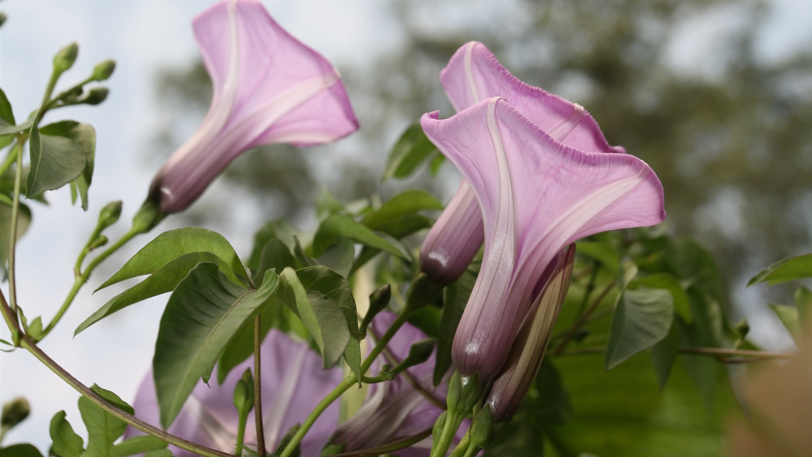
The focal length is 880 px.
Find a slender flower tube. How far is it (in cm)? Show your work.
Position in the image: (530, 214)
Endpoints: (479, 373), (555, 141)
Size in the image = √((555 - 479)² + (373 - 141)²) = 244 px
Actual size ≈ 5.8 cm
Distance from the camera = focal length · actual size / size in the image = 880 · 5.8 / 244 = 20.9 cm
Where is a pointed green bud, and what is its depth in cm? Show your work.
Position in the image: (376, 306)
Endpoints: (360, 336), (388, 284)
Size in the image = √((388 - 360)² + (336 - 284)²) = 59 px
Actual size ≈ 1.5 cm
Distance from the camera = focal length · actual size / size in the image = 880 · 1.5 / 59 = 22.4 cm
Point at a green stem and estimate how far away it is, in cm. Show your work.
Position in the image: (15, 231)
Endpoints: (15, 320), (18, 136)
Size in the image = √((18 - 15)² + (320 - 136)²) = 184 px
Actual size ≈ 4.9 cm
Distance from the camera = focal length · actual size / size in the image = 880 · 4.9 / 184 = 23.4 cm
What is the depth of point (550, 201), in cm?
21.0
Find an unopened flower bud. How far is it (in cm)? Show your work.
Position in the image: (531, 344)
Endpoints: (495, 420), (573, 245)
Size in the image = √((573 - 495)² + (420 - 245)²) = 192 px
Actual size ≈ 4.6 cm
Distance from the camera = focal length · actual size / size in the image = 880 · 4.6 / 192 = 21.1 cm
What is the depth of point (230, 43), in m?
0.282
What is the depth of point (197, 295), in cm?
18.7
